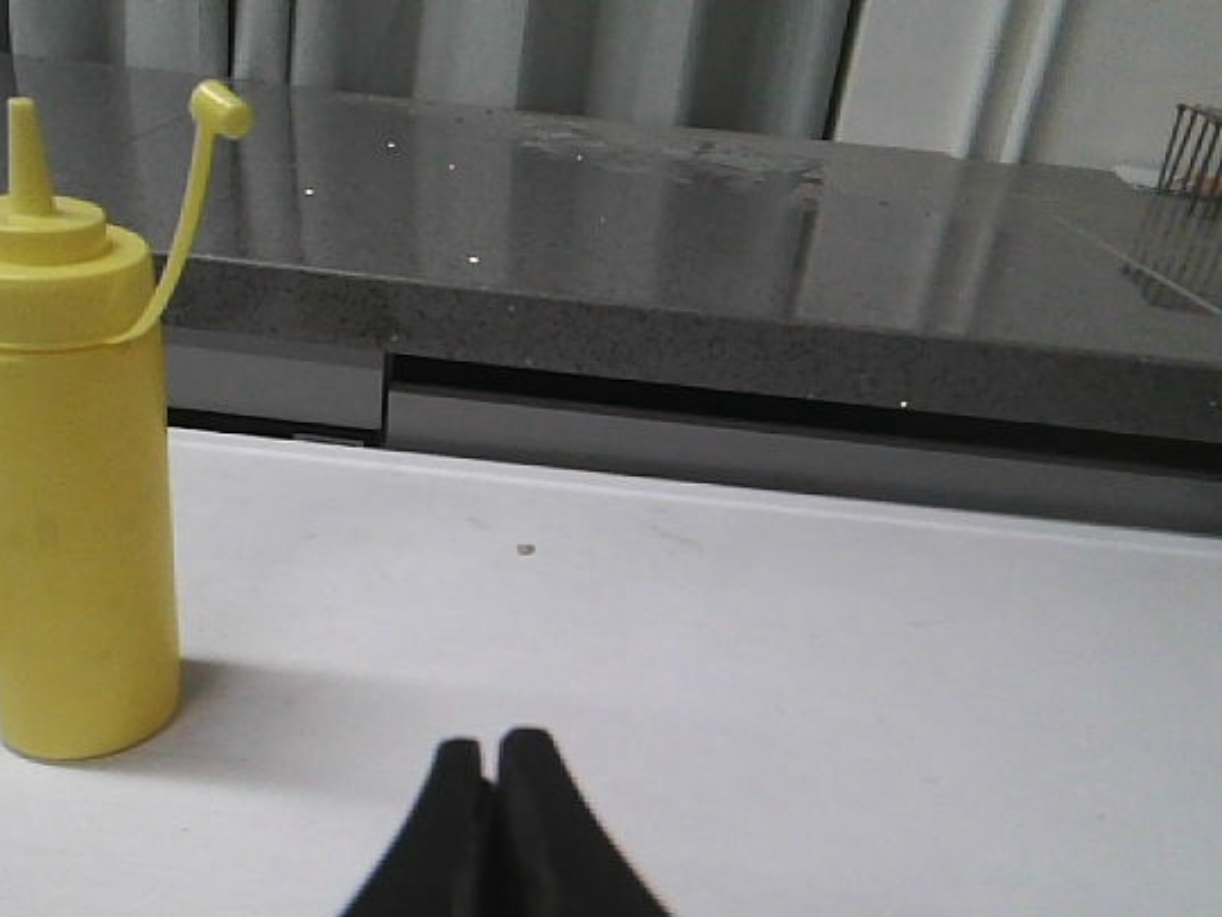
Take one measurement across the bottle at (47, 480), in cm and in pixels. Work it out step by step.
True size ≈ 17.5 cm
Edge pixels: (15, 751), (82, 200)
Apparent size = √((82 - 15)² + (751 - 200)²) = 555 px
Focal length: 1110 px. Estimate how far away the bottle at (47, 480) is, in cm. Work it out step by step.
Depth = focal length × true size / apparent size = 1110 × 17.5 / 555 = 35.0 cm
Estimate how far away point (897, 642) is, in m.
0.47
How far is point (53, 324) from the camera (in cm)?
30.0
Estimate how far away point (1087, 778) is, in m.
0.40
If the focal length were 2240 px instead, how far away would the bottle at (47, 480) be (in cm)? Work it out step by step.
Depth = focal length × true size / apparent size = 2240 × 17.5 / 555 = 70.6 cm
